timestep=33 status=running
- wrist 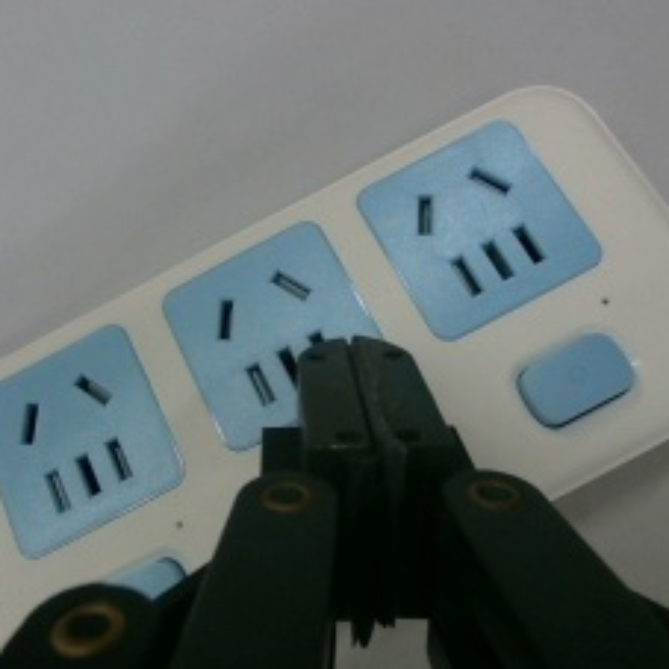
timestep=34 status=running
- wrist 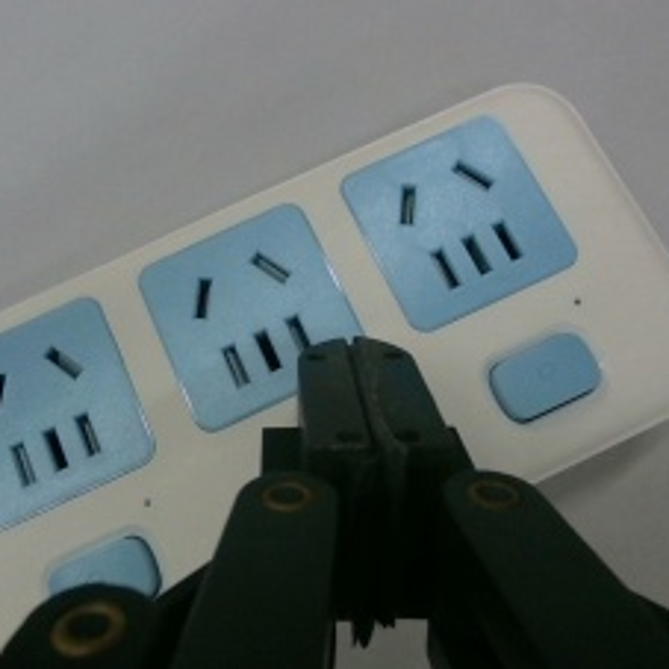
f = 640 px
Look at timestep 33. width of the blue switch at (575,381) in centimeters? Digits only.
1.2
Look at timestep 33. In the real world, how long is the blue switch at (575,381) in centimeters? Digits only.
1.9
